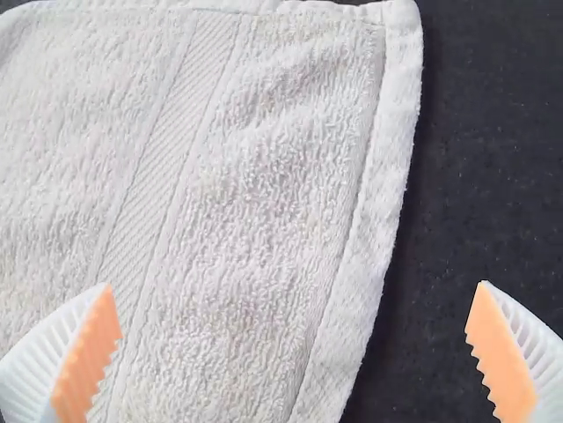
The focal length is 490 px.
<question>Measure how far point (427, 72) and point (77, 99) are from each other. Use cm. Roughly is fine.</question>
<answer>about 14 cm</answer>
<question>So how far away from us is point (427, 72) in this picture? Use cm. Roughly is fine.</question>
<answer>about 16 cm</answer>
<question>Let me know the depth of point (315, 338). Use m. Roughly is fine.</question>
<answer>about 0.13 m</answer>
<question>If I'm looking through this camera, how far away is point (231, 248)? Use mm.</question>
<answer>about 145 mm</answer>
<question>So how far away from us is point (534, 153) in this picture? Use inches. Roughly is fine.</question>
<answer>about 6 in</answer>
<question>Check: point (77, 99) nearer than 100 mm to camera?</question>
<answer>no</answer>
